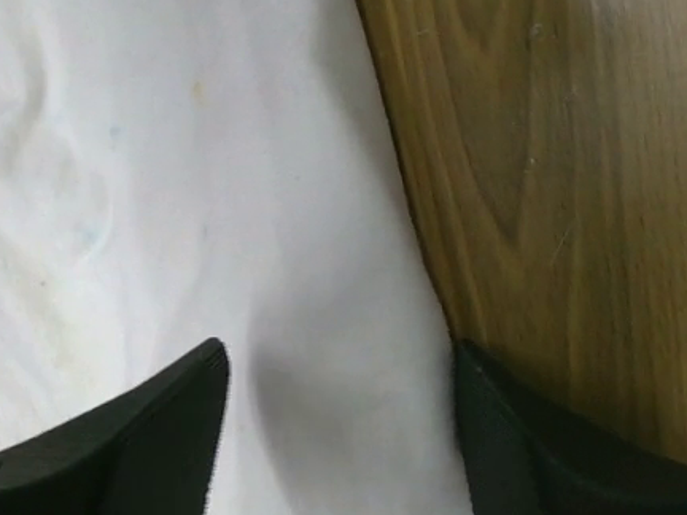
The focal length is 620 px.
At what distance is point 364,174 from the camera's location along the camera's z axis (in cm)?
15.4

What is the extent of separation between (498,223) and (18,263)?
16.5 centimetres

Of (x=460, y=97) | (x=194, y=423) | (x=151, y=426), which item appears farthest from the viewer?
(x=460, y=97)

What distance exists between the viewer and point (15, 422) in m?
0.245

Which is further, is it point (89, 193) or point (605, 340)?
point (89, 193)

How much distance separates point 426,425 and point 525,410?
5.9cm

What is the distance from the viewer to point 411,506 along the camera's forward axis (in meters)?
0.155

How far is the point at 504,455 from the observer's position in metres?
0.094

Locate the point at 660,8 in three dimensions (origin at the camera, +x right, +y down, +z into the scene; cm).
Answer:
(6.1, -4.8, 11.8)

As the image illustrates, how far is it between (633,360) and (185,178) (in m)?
0.127

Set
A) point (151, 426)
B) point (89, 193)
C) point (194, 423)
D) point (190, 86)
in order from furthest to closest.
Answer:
point (89, 193)
point (190, 86)
point (194, 423)
point (151, 426)

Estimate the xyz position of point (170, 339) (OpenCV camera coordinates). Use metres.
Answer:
(-0.053, 0.025, 0.192)

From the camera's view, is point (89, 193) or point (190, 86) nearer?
point (190, 86)

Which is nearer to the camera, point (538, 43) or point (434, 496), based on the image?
point (538, 43)

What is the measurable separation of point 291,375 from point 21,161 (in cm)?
12.0

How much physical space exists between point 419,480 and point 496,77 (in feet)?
0.323

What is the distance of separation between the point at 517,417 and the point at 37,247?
0.178 meters

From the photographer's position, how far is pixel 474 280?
0.482 ft

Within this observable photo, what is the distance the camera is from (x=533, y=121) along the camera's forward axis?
0.135m

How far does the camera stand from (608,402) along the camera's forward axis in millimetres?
133

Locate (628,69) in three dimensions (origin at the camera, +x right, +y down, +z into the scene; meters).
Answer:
(0.057, -0.038, 0.123)

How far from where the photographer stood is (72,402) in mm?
223

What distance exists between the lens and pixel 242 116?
168 millimetres
